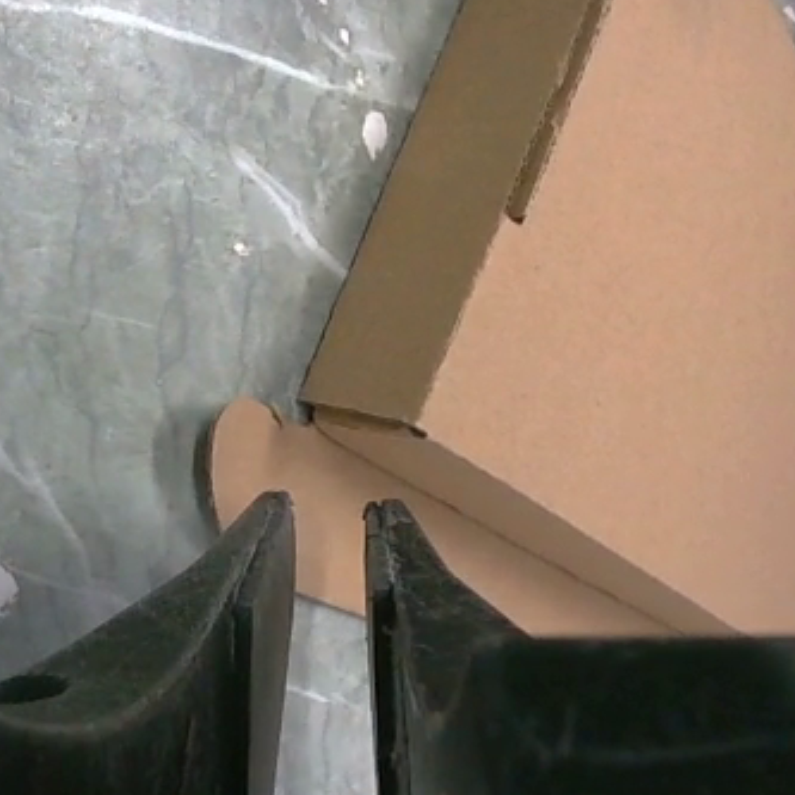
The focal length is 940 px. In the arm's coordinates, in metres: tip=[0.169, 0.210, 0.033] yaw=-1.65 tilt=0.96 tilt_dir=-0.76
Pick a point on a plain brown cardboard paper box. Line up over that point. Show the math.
Plain brown cardboard paper box: at (617, 333)
Where the gripper would land: (248, 470)
Offset right in the image: about 0.067 m
Offset up in the image: about 0.022 m
Image right, in the arm's axes = (cos(yaw), sin(yaw)) = (cos(-1.65), sin(-1.65)) = (-0.079, -0.997)
Image up, in the arm's axes = (-sin(yaw), cos(yaw)) = (0.997, -0.079)
Move = offset right * image right + offset up * image up = 0.067 * (-0.079, -0.997) + 0.022 * (0.997, -0.079) = (0.017, -0.069) m
New position = tip + move = (0.169, 0.210) + (0.017, -0.069) = (0.186, 0.141) m
Distance to move = sqrt(0.017^2 + (-0.069)^2) = 0.071 m
Lined up to begin with (within 0.02 m)? 0.071 >= 0.02, so no
